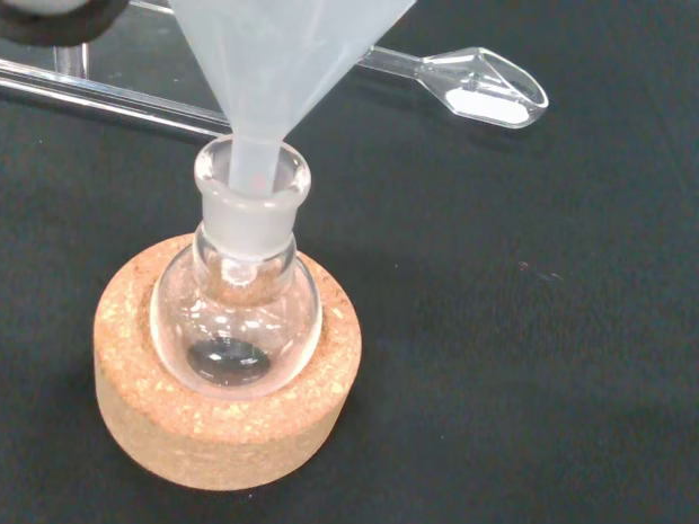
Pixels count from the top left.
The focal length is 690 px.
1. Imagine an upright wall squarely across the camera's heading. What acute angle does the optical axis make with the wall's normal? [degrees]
45
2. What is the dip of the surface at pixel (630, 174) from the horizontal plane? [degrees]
0
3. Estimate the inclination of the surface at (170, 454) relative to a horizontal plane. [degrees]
88
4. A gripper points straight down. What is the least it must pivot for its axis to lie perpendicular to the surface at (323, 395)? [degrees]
7
